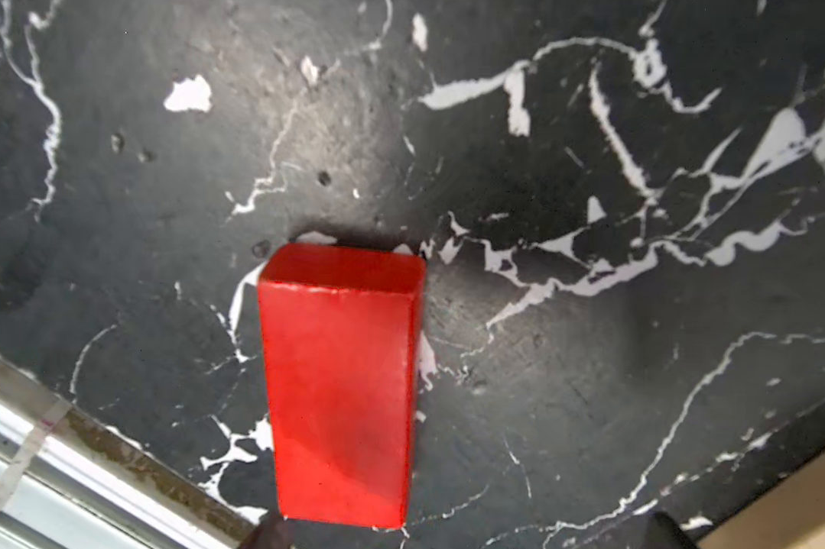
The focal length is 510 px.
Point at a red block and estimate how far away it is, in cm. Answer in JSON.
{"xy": [339, 298], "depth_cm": 9.3}
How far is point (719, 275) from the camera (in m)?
0.102
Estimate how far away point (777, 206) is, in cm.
9.6
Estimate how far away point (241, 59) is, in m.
0.091
